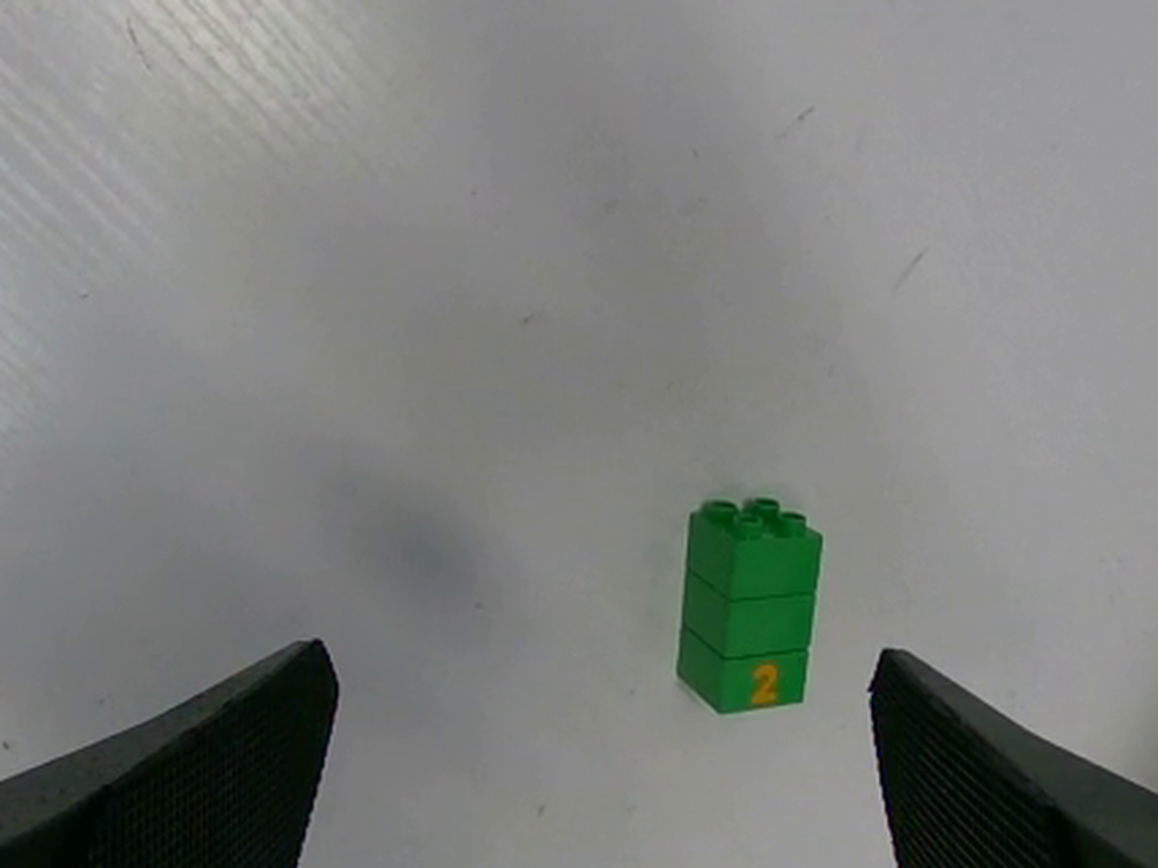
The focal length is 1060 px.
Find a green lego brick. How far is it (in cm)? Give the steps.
Pixel: (748, 680)
Opposite edges: (677, 666), (802, 690)
Size in pixels = √((802 - 677)² + (690 - 666)²) = 127 px
Actual size ≈ 4.1 cm
Distance = focal length · actual size / size in pixels = 1060 · 4.1 / 127 = 34.2 cm
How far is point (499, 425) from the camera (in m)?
0.308
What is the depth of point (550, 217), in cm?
29.6
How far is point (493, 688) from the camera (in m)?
0.333
